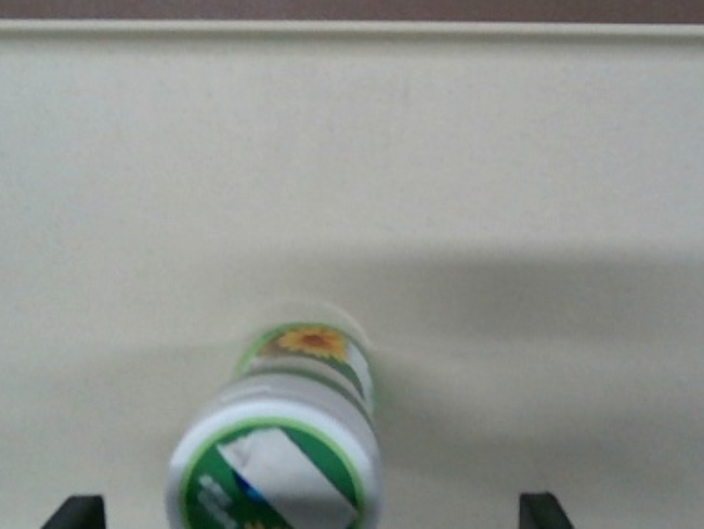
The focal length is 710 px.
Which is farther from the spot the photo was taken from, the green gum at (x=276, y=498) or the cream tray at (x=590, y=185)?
The cream tray
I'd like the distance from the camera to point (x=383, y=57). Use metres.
0.240 m
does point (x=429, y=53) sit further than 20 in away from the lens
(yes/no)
No
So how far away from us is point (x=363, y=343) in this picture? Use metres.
0.257 m
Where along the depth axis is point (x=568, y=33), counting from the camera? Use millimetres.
236 mm
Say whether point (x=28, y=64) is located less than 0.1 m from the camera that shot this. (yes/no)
No
